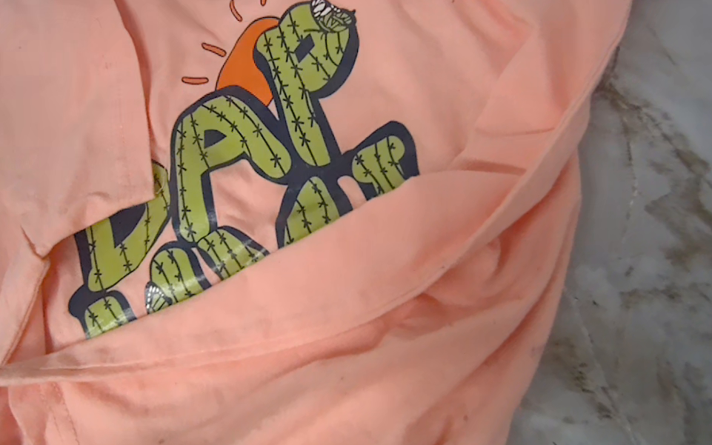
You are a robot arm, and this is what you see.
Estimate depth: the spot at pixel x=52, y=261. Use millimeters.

241mm

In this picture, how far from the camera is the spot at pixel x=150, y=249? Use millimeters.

234mm

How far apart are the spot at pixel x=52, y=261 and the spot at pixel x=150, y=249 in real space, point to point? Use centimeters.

5.7cm

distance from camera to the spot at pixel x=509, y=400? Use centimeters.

19.2cm

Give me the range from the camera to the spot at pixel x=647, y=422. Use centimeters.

19.8cm

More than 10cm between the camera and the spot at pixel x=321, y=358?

yes

